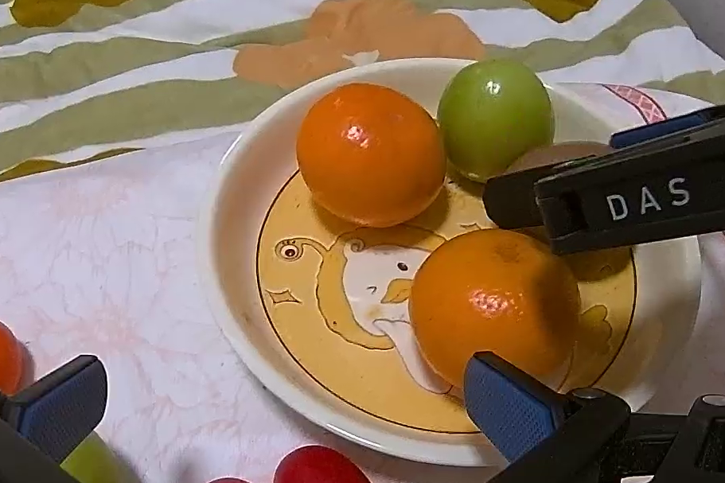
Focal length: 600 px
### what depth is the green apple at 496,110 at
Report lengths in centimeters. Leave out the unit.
23.5

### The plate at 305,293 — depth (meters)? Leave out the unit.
0.235

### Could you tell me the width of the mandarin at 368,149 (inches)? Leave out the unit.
2.3

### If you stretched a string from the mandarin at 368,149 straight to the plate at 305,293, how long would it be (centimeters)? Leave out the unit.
6.1

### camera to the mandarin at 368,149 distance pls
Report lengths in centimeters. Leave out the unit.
22.5

